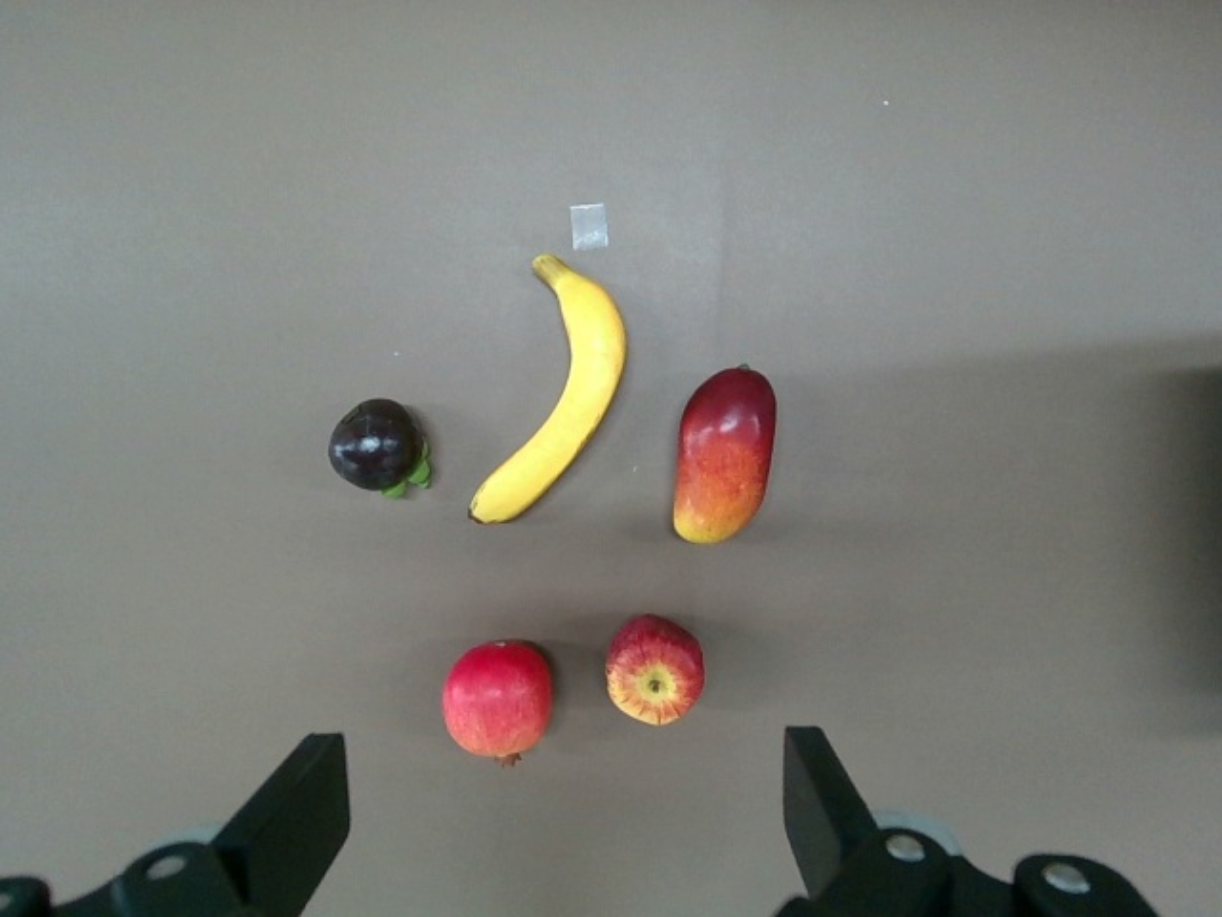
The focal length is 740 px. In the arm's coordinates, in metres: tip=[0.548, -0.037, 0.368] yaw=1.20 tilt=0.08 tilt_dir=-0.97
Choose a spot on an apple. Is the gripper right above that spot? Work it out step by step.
Apple: pixel (655, 669)
Spot straight below the gripper: (625, 473)
Gap right in the picture ≈ 0.020 m
Gap up in the picture ≈ -0.122 m
Picture right, in the arm's axes = (cos(yaw), sin(yaw)) = (cos(1.20), sin(1.20)) = (0.362, 0.932)
Picture up, in the arm's axes = (-sin(yaw), cos(yaw)) = (-0.932, 0.362)
Move = gap right * picture right + gap up * picture up = 0.020 * (0.362, 0.932) + (-0.122) * (-0.932, 0.362) = (0.121, -0.026) m
New position = tip + move = (0.548, -0.037) + (0.121, -0.026) = (0.669, -0.063) m
Distance to move = sqrt(0.121^2 + (-0.026)^2) = 0.124 m
Lined up (within 0.02 m)? 0.124 >= 0.02, so no
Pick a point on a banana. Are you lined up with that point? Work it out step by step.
Banana: pixel (590, 388)
Spot straight below the gripper: (625, 473)
Gap right in the picture ≈ -0.021 m
Gap up in the picture ≈ 0.063 m
Picture right, in the arm's axes = (cos(yaw), sin(yaw)) = (cos(1.20), sin(1.20)) = (0.362, 0.932)
Picture up, in the arm's axes = (-sin(yaw), cos(yaw)) = (-0.932, 0.362)
Move = gap right * picture right + gap up * picture up = -0.021 * (0.362, 0.932) + 0.063 * (-0.932, 0.362) = (-0.066, 0.003) m
New position = tip + move = (0.548, -0.037) + (-0.066, 0.003) = (0.482, -0.034) m
Distance to move = sqrt((-0.066)^2 + 0.003^2) = 0.066 m
Lined up (within 0.02 m)? 0.066 >= 0.02, so no
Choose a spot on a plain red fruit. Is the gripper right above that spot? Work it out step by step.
Plain red fruit: pixel (499, 698)
Spot straight below the gripper: (625, 473)
Gap right in the picture ≈ -0.085 m
Gap up in the picture ≈ -0.142 m
Picture right, in the arm's axes = (cos(yaw), sin(yaw)) = (cos(1.20), sin(1.20)) = (0.362, 0.932)
Picture up, in the arm's axes = (-sin(yaw), cos(yaw)) = (-0.932, 0.362)
Move = gap right * picture right + gap up * picture up = -0.085 * (0.362, 0.932) + (-0.142) * (-0.932, 0.362) = (0.102, -0.131) m
New position = tip + move = (0.548, -0.037) + (0.102, -0.131) = (0.650, -0.168) m
Distance to move = sqrt(0.102^2 + (-0.131)^2) = 0.166 m
Lined up (within 0.02 m)? 0.166 >= 0.02, so no
